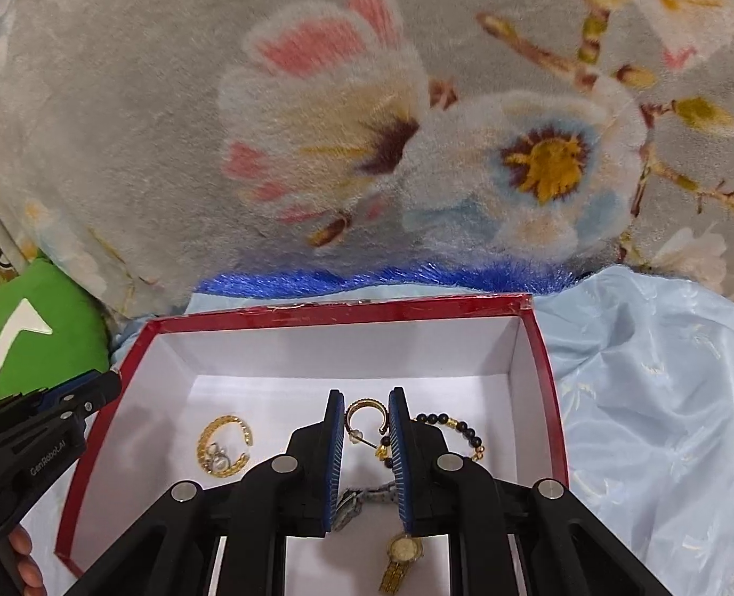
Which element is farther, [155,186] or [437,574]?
[155,186]

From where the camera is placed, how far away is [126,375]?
0.770ft

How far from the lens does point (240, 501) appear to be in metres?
0.058

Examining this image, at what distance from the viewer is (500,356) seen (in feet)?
0.750

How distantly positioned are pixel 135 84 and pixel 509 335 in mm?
351

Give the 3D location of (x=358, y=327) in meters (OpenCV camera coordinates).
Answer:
(-0.006, 0.020, 0.228)

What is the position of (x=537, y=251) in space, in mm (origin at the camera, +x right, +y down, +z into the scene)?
(157, -45, 275)

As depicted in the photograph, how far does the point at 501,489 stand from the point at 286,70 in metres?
0.246

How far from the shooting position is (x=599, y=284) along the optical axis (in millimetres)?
248

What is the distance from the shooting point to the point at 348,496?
0.200 m

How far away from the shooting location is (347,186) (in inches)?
10.12

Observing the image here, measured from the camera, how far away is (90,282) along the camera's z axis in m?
0.366

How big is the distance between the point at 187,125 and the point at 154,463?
308 millimetres

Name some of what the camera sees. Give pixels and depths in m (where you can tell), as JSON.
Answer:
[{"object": "dark beaded bracelet", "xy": [452, 423]}, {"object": "light blue sheet", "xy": [659, 415]}, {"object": "gold watch", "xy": [400, 564], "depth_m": 0.156}]

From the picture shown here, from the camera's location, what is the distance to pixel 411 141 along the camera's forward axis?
219mm

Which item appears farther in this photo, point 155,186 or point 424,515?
point 155,186

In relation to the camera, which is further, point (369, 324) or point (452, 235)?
point (452, 235)

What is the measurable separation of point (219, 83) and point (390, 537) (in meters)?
0.340
